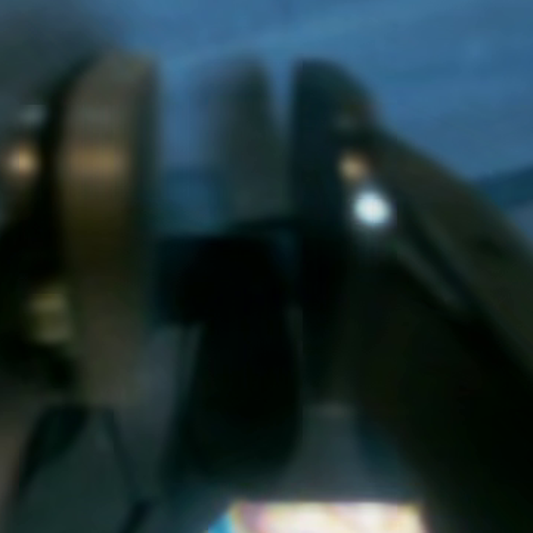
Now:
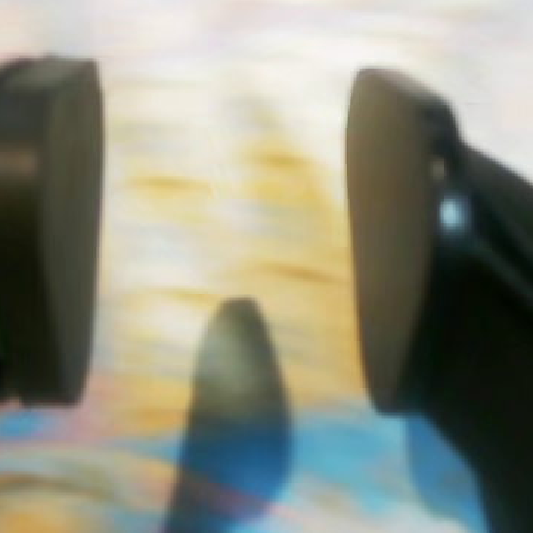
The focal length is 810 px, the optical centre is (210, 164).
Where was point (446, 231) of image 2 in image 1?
on the gripper
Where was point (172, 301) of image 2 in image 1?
out of view
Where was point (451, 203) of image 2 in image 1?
on the gripper
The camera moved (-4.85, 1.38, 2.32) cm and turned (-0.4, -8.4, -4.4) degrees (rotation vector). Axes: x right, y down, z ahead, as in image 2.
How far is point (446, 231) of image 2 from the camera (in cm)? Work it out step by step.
Match in image 1: it moves with the camera, so can't triangulate
Depth ≈ 8.2 cm
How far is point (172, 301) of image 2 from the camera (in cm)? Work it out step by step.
Match in image 1: out of view, so can't triangulate
Depth ≈ 19.2 cm
